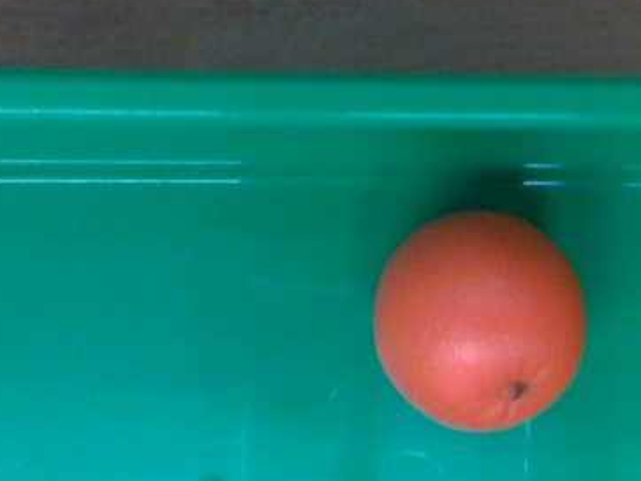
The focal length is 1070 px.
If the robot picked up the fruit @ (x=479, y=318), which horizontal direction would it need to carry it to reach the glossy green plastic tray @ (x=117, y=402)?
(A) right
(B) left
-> B
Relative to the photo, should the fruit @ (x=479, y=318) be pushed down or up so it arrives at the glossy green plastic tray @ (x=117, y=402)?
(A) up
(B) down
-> B
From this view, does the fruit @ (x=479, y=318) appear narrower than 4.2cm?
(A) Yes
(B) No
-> B
